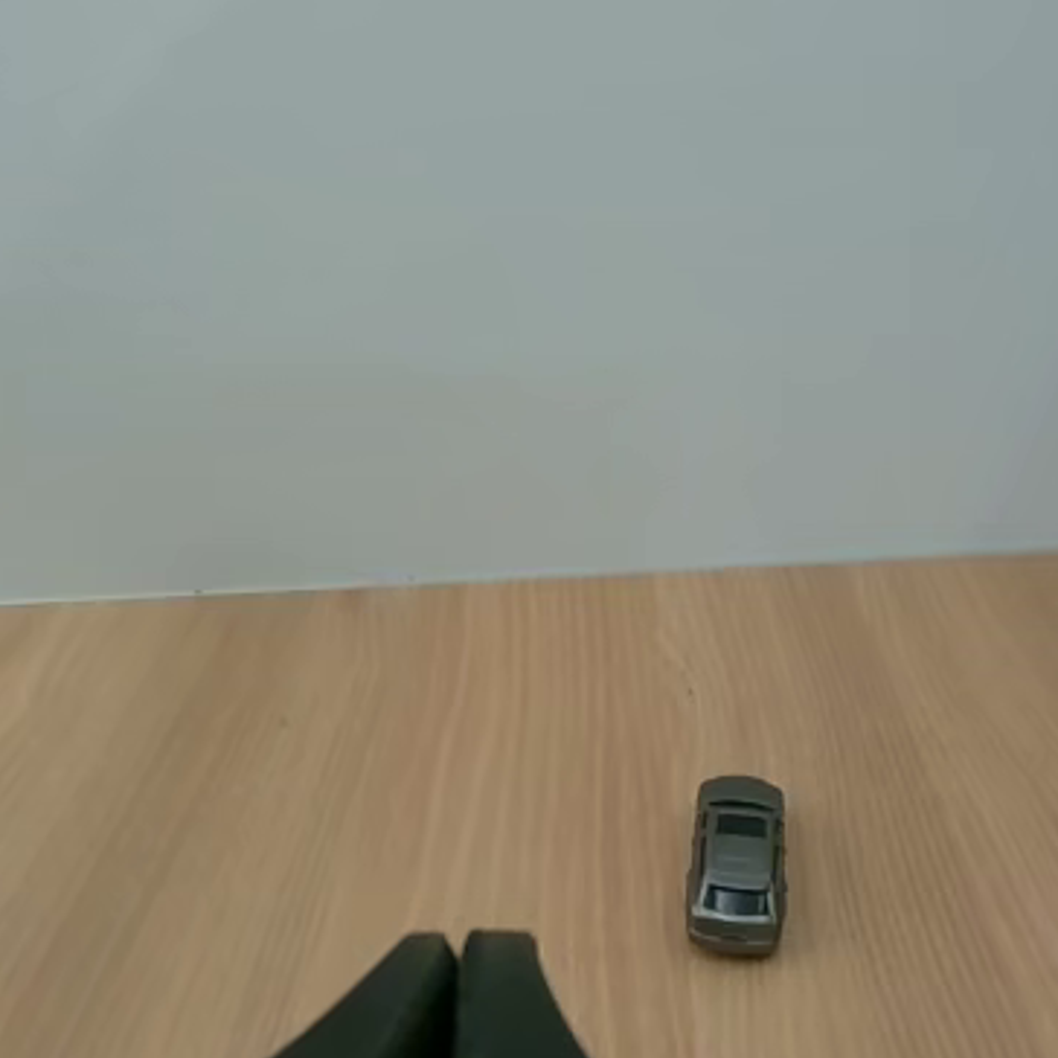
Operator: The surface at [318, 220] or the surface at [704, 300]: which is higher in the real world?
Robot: surface at [318, 220]
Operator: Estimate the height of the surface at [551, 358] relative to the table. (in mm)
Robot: 93
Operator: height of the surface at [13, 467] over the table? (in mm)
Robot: 61
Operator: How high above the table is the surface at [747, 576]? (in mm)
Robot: 0
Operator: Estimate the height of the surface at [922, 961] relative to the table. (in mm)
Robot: 0
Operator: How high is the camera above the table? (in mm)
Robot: 225
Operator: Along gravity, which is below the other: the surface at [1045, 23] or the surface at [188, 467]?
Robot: surface at [188, 467]
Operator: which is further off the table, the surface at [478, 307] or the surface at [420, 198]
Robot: surface at [420, 198]
